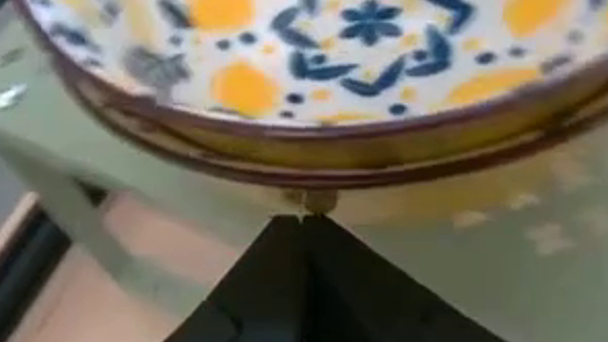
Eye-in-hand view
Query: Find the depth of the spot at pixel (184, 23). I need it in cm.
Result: The spot at pixel (184, 23) sits about 12.9 centimetres away.
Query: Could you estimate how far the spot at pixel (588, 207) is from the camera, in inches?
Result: Its depth is about 5.4 inches.
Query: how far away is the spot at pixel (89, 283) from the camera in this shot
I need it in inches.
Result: That's 12.1 inches.
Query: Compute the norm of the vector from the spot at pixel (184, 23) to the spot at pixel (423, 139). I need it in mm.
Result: It's about 63 millimetres.
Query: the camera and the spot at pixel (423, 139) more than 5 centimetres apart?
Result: yes
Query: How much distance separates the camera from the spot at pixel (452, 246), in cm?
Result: About 13.7 centimetres.
